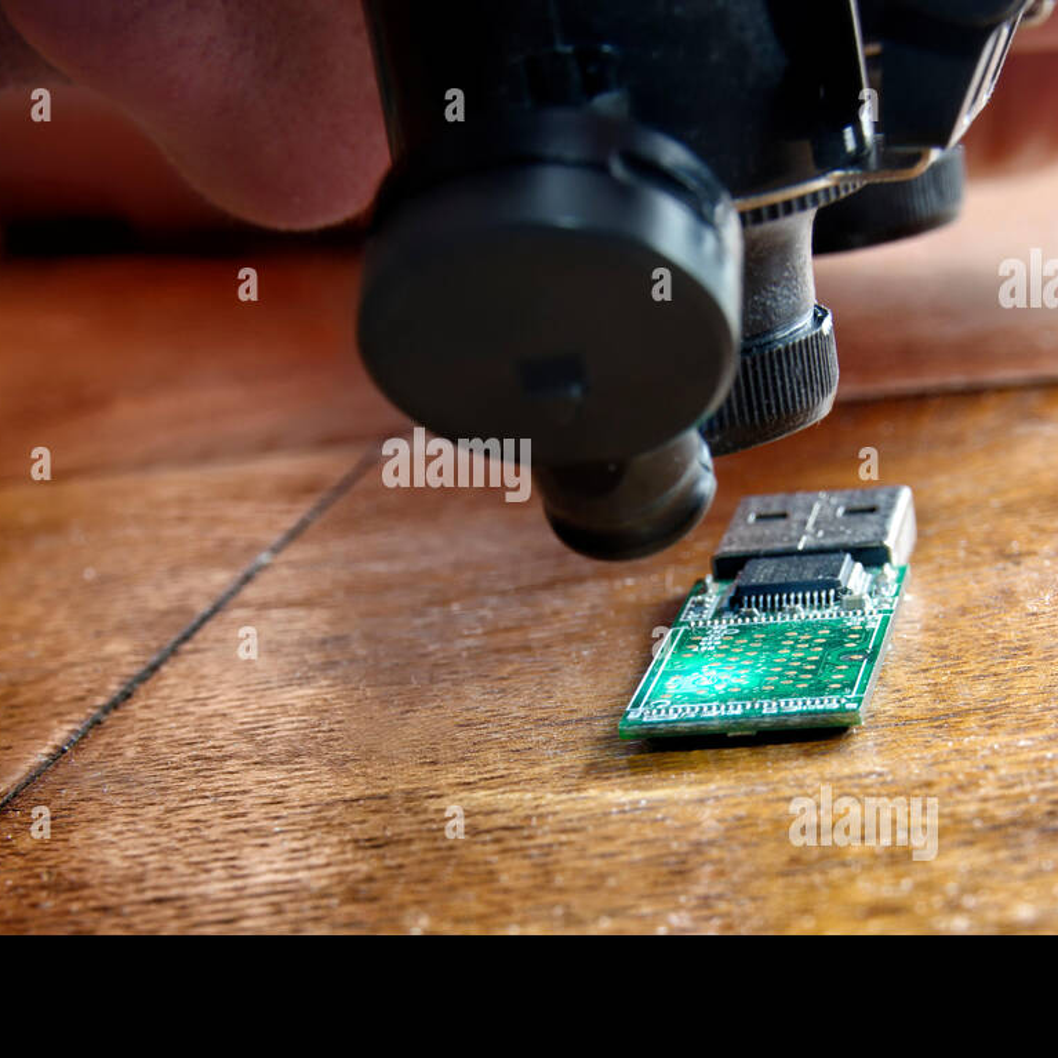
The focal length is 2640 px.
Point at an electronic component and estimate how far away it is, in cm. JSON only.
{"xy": [784, 620], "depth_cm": 17.7}
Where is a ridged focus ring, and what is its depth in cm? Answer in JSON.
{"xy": [777, 388], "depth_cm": 15.8}
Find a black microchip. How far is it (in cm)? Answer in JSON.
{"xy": [792, 575], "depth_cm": 18.1}
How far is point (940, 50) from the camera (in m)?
0.15
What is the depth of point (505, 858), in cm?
15.3
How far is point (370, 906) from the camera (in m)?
0.15
